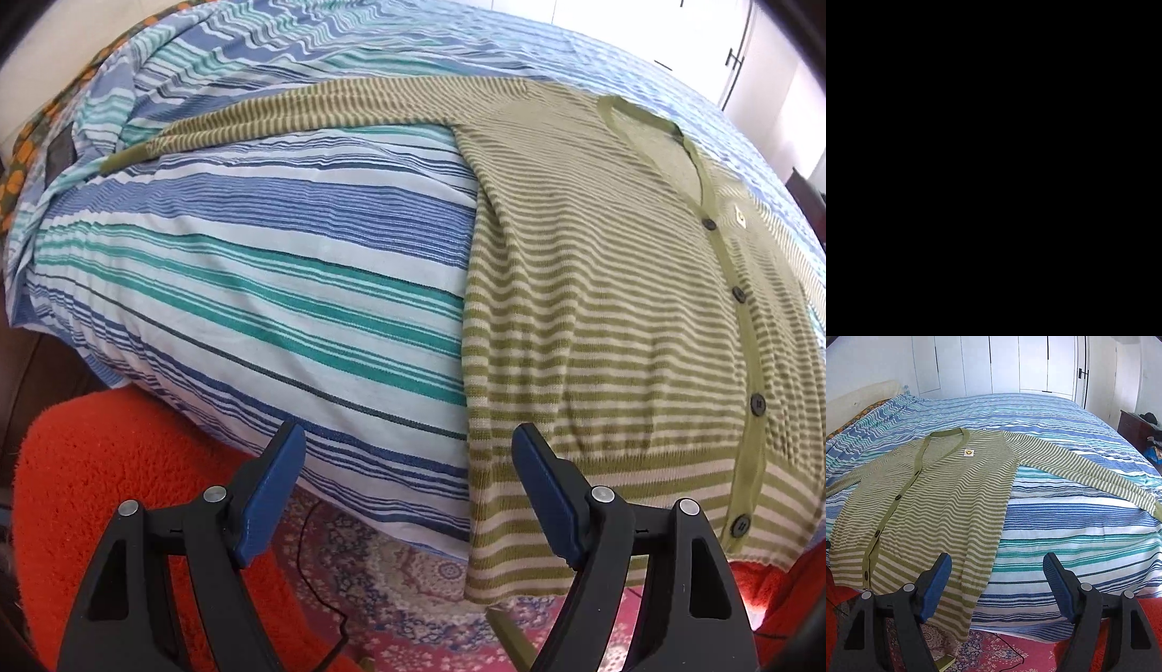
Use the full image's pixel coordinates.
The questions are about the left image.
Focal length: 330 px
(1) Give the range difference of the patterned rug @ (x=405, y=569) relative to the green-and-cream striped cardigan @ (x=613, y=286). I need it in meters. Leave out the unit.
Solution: 0.325
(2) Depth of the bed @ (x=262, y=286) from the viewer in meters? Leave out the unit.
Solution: 0.156
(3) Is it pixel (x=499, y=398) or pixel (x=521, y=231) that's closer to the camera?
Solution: pixel (x=499, y=398)
